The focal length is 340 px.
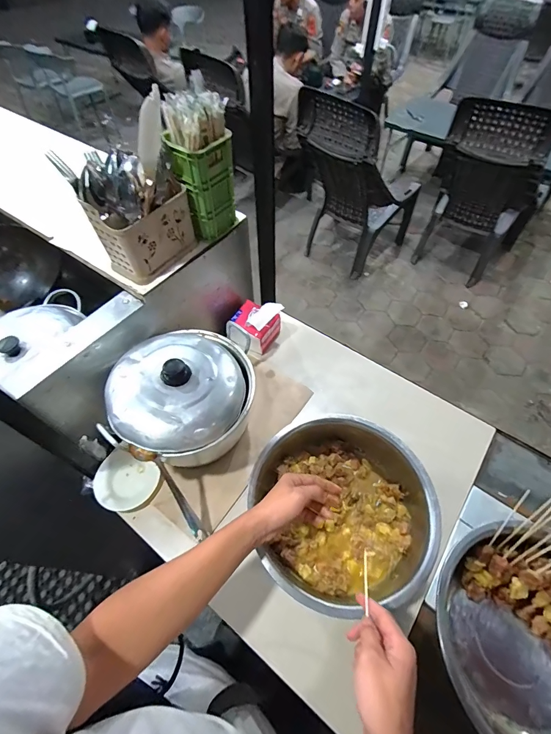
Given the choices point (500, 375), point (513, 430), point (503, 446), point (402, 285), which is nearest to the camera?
point (503, 446)

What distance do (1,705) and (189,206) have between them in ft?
2.146

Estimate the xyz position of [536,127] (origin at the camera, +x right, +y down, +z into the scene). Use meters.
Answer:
(1.116, -1.027, 1.462)

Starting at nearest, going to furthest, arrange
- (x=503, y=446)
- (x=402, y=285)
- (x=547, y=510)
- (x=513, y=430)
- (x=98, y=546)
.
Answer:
(x=547, y=510) → (x=503, y=446) → (x=98, y=546) → (x=513, y=430) → (x=402, y=285)

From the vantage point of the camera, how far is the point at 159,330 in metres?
0.700

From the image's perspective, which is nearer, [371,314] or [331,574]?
[331,574]

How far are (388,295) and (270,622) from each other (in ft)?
6.771

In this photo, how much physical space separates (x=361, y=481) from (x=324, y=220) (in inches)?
94.93

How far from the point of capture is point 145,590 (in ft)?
1.223

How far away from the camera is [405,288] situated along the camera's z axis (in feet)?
7.424

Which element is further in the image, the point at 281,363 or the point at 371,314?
the point at 371,314

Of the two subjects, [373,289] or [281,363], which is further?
[373,289]

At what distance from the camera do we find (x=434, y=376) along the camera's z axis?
6.252ft

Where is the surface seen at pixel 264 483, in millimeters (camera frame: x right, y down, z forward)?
(-20, 204, 595)

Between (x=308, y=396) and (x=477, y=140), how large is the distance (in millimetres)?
1658

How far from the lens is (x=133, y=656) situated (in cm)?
34.9

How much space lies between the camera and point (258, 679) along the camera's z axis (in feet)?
3.061

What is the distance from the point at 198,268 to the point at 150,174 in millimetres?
200

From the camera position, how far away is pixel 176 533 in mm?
641

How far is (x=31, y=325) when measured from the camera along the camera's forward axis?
0.754 meters

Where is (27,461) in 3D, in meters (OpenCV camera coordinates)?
(-0.442, 0.168, 0.609)

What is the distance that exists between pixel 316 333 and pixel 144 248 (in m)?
0.462

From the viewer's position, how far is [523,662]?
0.515 meters
